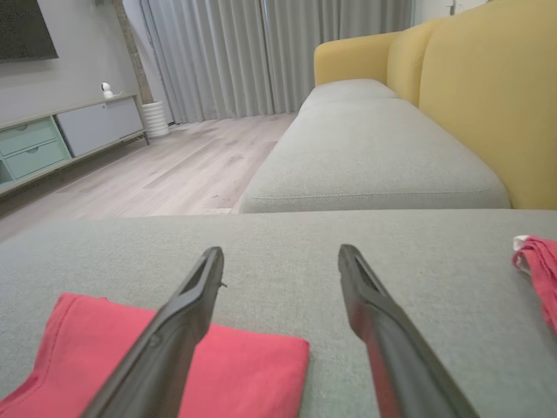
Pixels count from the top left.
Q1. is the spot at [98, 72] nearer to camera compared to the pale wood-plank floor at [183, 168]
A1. No

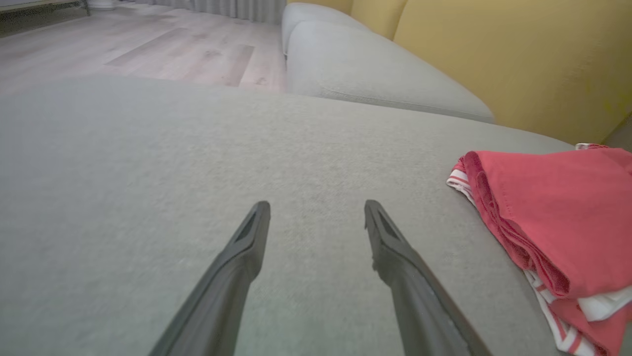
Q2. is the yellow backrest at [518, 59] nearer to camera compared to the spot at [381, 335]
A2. No

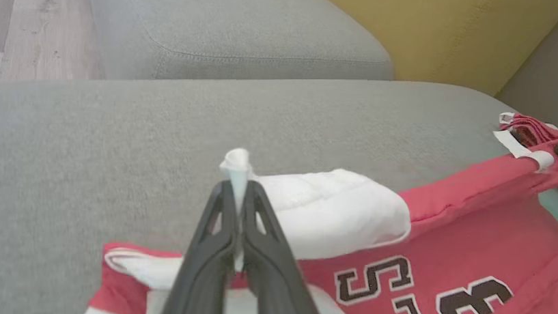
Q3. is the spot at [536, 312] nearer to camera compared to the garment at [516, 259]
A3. Yes

